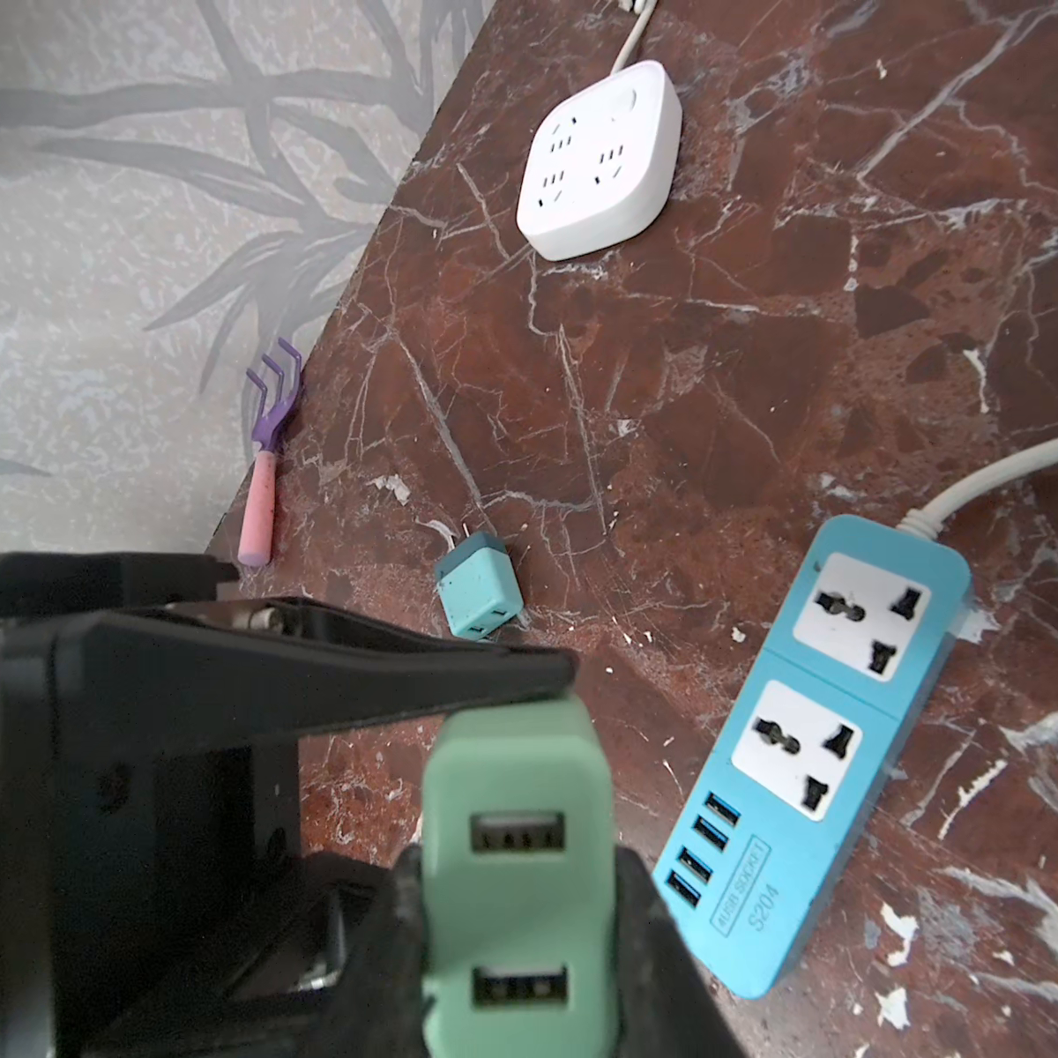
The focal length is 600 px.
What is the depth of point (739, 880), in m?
0.211
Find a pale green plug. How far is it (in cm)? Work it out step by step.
Pixel: (518, 799)
Edge pixels: (422, 878), (614, 875)
Apparent span = √((614 - 422)² + (878 - 875)²) = 192 px
True span ≈ 2.5 cm
Depth = focal length × true span / apparent span = 600 × 2.5 / 192 = 7.8 cm
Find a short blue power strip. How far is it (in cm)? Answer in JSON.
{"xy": [847, 666], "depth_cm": 20.9}
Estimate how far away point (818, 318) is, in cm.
28.1
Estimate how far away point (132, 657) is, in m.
0.091
